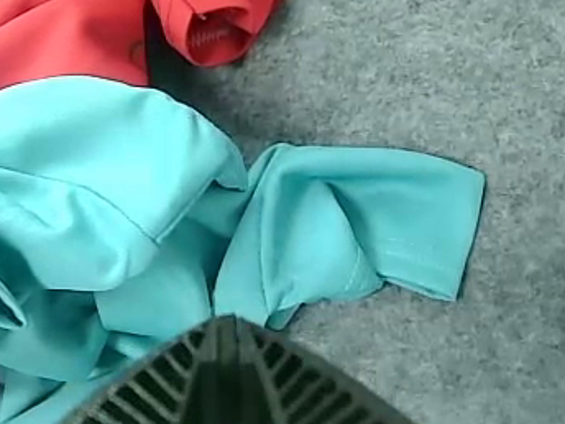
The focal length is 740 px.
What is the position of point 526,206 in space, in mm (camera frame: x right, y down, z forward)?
(99, -2, 300)

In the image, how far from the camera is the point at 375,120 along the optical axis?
1.071 feet

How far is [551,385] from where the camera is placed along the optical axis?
0.906 feet

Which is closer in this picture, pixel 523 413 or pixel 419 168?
pixel 523 413

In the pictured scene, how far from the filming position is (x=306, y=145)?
32.9 cm

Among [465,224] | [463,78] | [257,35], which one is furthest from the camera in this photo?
[257,35]

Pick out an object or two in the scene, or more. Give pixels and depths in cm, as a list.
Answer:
- red shirt (73, 13): 28.7 cm
- teal shirt (73, 235): 23.9 cm

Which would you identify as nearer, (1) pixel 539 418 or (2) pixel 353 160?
(1) pixel 539 418

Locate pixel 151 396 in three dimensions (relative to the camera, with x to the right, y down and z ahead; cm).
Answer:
(-1.9, 2.7, 10.9)

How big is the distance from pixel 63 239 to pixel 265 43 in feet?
0.52

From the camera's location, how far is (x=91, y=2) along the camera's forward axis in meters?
0.29

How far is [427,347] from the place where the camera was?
0.29 m

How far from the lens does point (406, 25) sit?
0.34 metres

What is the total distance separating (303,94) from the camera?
33.8cm

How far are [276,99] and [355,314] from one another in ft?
0.35

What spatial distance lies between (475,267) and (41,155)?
17.0 centimetres

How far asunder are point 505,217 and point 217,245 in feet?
0.38

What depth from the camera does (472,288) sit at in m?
0.29
